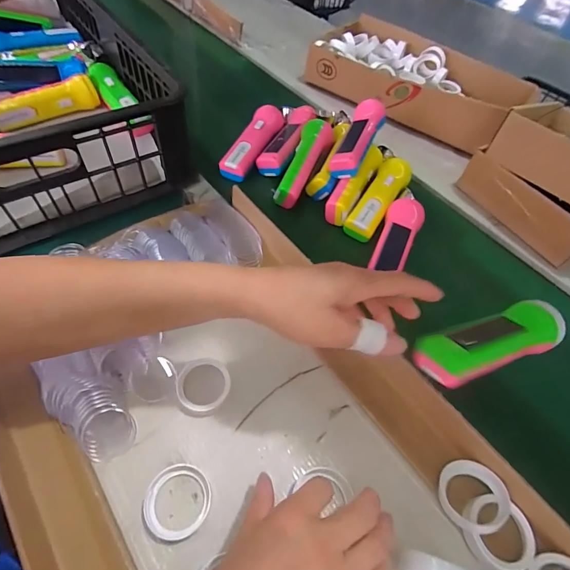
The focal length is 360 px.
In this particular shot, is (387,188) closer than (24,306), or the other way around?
(24,306)

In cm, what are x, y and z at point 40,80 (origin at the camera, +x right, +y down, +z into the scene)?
(-39.2, -32.7, 57.3)

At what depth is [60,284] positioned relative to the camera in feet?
0.784

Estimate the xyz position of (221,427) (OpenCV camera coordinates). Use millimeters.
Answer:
(-61, 138, 354)

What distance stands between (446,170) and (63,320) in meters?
0.622

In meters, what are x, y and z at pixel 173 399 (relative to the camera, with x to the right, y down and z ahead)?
(-0.111, 0.115, 0.363)

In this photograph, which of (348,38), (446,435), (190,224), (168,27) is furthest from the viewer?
(168,27)

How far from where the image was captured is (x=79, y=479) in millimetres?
324

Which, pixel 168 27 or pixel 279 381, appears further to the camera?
pixel 168 27

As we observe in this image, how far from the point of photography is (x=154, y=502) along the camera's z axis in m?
0.311

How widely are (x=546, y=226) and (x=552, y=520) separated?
0.377 m

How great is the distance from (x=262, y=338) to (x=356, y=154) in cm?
29.8

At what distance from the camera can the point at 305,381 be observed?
38.5cm

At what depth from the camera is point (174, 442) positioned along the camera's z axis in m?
0.341

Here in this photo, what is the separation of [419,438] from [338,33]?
802 mm

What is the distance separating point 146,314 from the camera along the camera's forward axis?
10.00 inches

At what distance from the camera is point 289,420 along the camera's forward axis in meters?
0.363

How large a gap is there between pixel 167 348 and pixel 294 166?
1.029 ft

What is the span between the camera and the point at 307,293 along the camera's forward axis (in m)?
0.243

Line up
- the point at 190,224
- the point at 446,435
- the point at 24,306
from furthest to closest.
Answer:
the point at 190,224, the point at 446,435, the point at 24,306

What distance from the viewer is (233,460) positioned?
338 mm

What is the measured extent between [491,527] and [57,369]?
0.400 metres

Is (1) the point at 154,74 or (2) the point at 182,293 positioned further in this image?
(1) the point at 154,74
